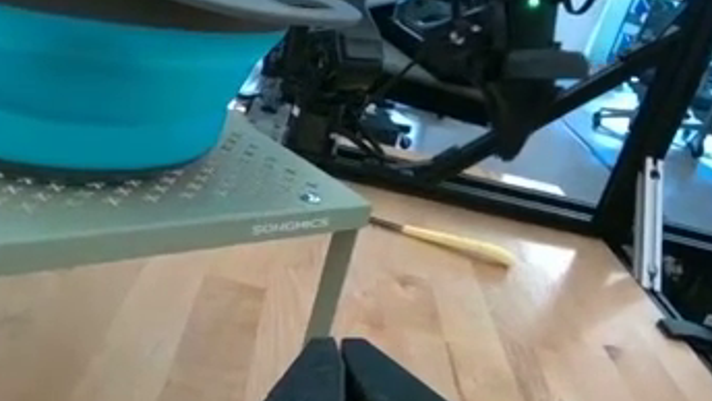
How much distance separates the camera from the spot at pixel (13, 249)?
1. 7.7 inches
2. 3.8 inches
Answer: 1. 7.7 inches
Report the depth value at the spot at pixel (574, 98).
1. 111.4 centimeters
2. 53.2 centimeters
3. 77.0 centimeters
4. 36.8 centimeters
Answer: 3. 77.0 centimeters
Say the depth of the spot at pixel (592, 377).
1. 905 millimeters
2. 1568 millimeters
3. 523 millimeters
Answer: 3. 523 millimeters
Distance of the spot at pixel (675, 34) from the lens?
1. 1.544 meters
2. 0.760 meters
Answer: 2. 0.760 meters
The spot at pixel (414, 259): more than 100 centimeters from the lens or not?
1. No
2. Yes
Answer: 1. No
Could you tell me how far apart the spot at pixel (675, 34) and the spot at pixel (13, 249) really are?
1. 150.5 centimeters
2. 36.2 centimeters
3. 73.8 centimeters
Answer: 3. 73.8 centimeters
